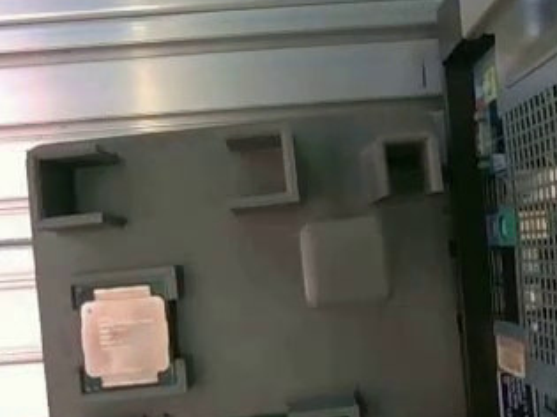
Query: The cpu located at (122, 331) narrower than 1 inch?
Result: No
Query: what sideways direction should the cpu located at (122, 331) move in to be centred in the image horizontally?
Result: Right
